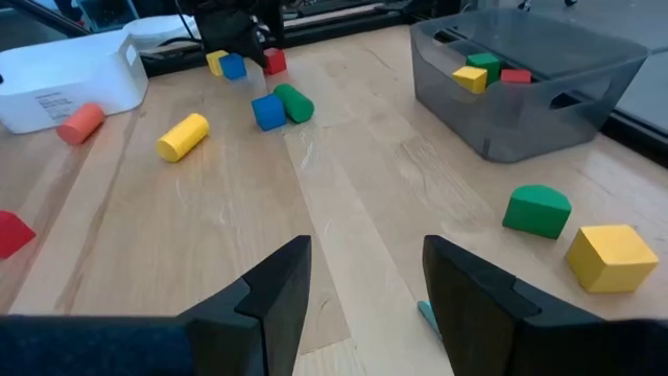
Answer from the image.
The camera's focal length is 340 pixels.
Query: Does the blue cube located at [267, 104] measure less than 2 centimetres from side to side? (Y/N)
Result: N
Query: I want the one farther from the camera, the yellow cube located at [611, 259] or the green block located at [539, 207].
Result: green block
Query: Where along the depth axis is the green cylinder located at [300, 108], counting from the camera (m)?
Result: 0.402
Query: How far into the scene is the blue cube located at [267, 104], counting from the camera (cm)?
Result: 39.7
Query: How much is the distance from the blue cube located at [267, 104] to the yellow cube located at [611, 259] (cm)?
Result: 34.4
